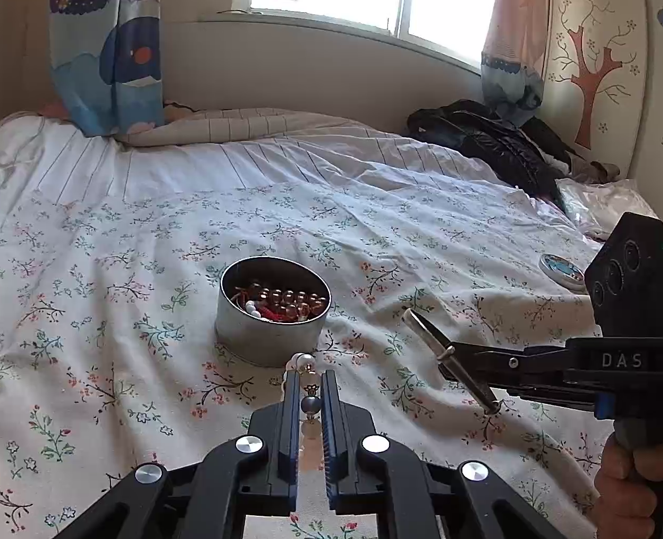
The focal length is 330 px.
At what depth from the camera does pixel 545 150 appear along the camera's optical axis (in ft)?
3.744

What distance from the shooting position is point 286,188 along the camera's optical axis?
59.3cm

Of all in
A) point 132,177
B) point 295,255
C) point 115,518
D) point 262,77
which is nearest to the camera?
point 115,518

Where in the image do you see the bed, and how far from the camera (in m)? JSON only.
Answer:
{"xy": [43, 283], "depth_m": 0.252}

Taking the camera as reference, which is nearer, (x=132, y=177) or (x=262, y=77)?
(x=132, y=177)

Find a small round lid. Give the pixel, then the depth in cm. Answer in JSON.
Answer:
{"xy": [562, 270], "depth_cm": 46.2}

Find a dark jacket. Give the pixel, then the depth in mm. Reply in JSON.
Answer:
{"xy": [491, 134], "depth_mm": 959}

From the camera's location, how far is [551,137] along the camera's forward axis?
3.858 feet

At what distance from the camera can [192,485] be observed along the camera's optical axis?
0.062 m

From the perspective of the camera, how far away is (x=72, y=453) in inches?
5.62

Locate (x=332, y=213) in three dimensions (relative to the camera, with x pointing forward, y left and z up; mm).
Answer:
(513, -3, 89)

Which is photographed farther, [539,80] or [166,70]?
[539,80]

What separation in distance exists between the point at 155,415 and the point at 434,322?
260mm

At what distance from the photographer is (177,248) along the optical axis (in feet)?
1.170

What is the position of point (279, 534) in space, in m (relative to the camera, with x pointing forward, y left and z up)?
(0.134, 0.026, -0.145)

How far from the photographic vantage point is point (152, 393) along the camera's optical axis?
0.651ft

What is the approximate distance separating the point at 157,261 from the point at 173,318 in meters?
0.103

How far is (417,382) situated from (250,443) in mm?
206

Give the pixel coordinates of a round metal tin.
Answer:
[273,319]

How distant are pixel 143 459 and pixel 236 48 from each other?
3.735ft

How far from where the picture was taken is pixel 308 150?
31.22 inches
